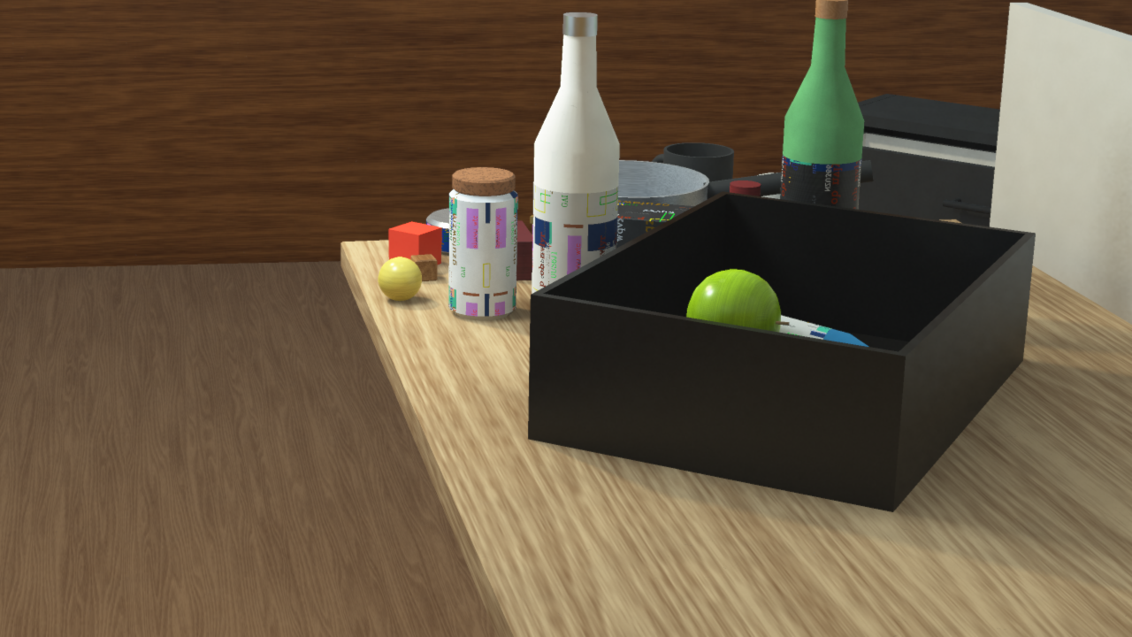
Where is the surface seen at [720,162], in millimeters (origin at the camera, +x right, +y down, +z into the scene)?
(165, -167, 2042)

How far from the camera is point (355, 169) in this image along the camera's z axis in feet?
15.489

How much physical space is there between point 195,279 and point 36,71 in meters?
0.615

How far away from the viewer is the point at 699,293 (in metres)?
1.459

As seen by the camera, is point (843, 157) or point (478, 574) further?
point (843, 157)

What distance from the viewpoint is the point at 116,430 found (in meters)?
3.619

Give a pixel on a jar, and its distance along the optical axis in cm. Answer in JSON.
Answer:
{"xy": [483, 243], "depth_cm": 178.3}

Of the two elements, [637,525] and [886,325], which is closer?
[637,525]

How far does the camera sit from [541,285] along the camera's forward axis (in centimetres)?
171.2

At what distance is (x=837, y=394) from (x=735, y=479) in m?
0.111

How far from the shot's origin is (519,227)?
1.985 m

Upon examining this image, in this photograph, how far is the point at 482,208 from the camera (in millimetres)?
1773

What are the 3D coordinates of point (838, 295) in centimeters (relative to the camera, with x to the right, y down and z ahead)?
(25.6, -2.1, 178.9)

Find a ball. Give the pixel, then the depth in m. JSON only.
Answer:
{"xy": [400, 279], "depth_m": 1.842}

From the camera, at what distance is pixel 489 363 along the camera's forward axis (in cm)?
169.2

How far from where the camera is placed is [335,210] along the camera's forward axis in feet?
15.562

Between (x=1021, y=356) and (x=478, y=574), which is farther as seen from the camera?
(x=1021, y=356)

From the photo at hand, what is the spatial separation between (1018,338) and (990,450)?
8.47 inches

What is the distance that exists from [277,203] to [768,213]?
3058mm
